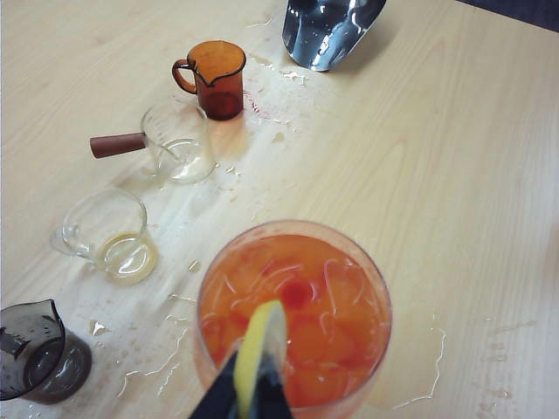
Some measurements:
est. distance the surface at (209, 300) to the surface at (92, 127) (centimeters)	36.0
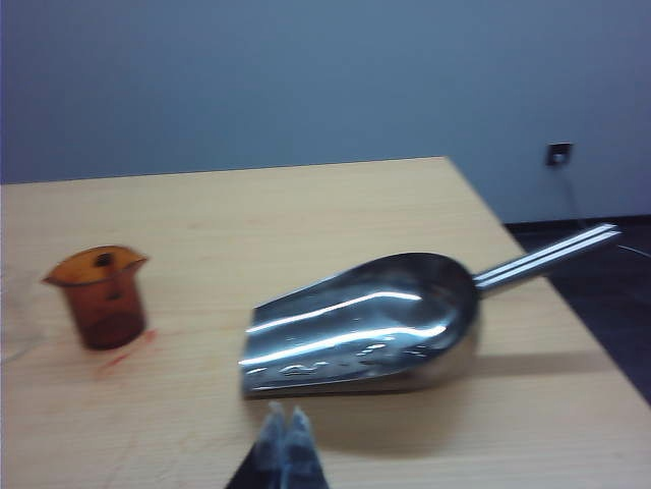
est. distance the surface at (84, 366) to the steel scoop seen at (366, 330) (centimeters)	20.8
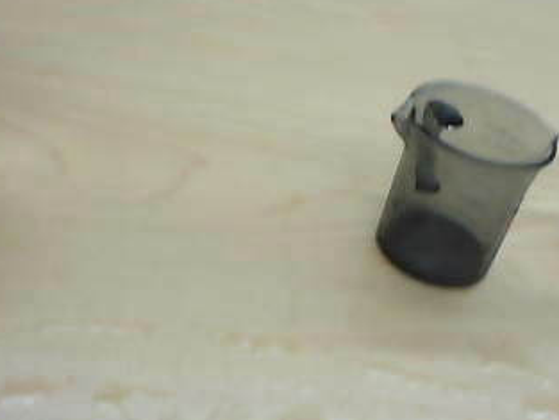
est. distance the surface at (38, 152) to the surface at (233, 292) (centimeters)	10.2
